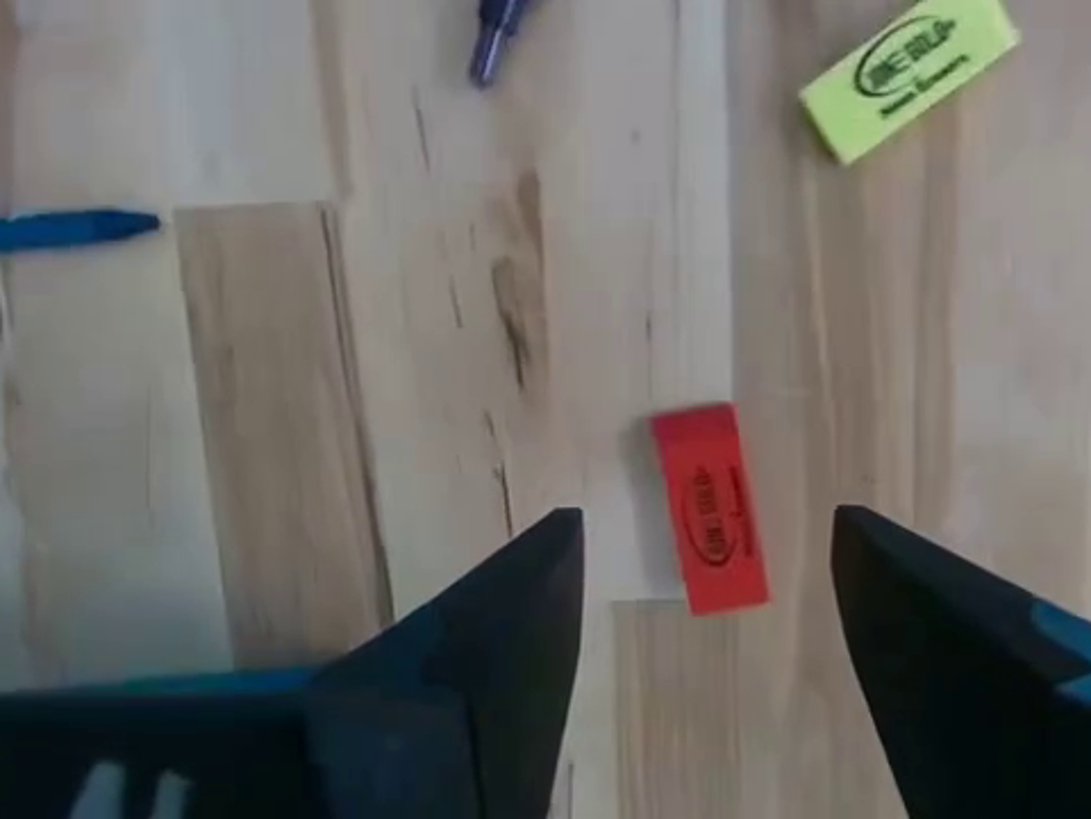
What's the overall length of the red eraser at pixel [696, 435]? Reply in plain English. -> Best guess, 5.0 centimeters.
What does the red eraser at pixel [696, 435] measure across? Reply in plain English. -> I'd say 1.9 centimeters.
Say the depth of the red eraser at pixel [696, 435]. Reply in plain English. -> 17.8 centimeters from the camera.
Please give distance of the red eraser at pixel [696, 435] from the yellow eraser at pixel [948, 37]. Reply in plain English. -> The distance is about 10.6 centimeters.
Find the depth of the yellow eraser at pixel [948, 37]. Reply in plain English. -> Roughly 16.3 centimeters from the viewpoint.
